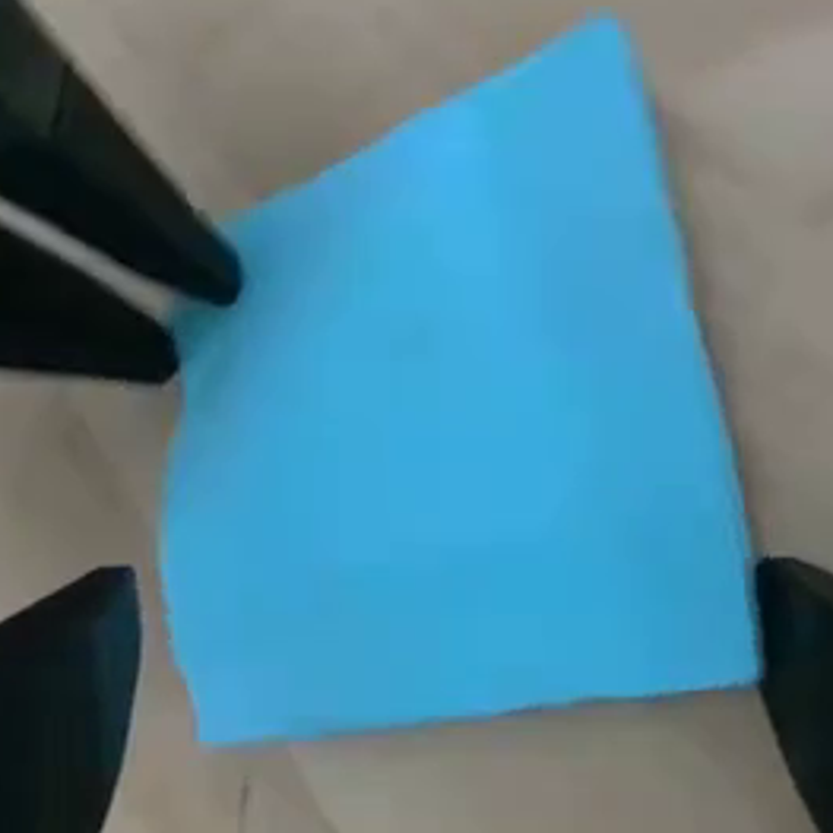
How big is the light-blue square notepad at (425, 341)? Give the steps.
Actual span ≈ 7.2 cm
Opposite edges: (397, 130), (477, 714)
Apparent span = √((477 - 397)² + (714 - 130)²) = 589 px
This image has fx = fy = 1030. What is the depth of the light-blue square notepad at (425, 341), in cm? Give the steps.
Depth = focal length · actual span / apparent span = 1030 · 7.2 / 589 = 12.6 cm
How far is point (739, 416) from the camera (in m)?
0.110
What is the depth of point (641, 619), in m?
0.108
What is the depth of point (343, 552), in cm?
12.6
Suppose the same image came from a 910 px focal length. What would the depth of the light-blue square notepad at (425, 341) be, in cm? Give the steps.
Depth = focal length · actual span / apparent span = 910 · 7.2 / 589 = 11.1 cm
